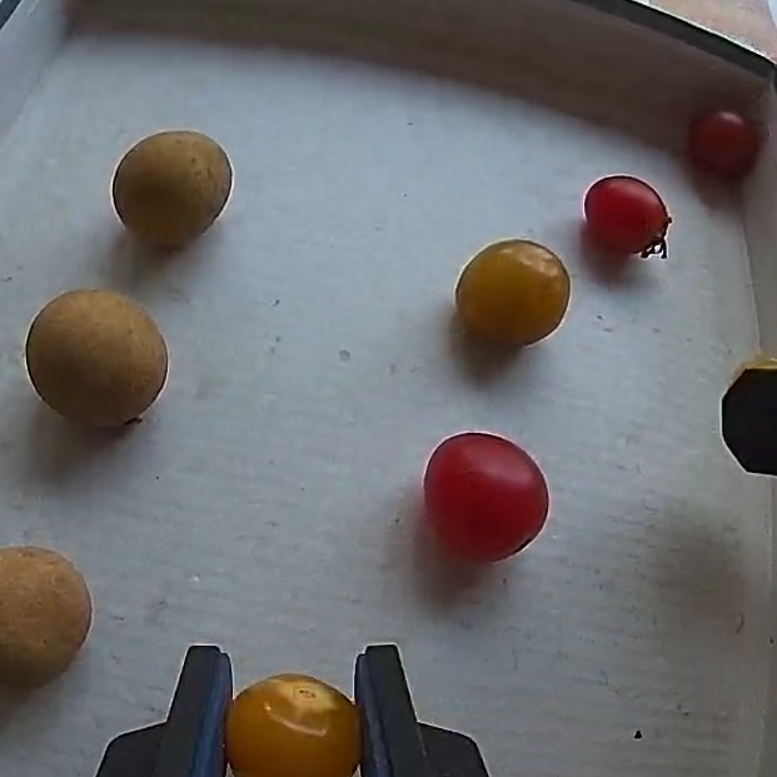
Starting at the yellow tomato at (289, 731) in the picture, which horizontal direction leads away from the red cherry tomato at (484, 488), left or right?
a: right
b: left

b

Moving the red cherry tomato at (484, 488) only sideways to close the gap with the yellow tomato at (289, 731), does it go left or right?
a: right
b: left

b

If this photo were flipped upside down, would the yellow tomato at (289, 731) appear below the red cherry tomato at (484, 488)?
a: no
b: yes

a

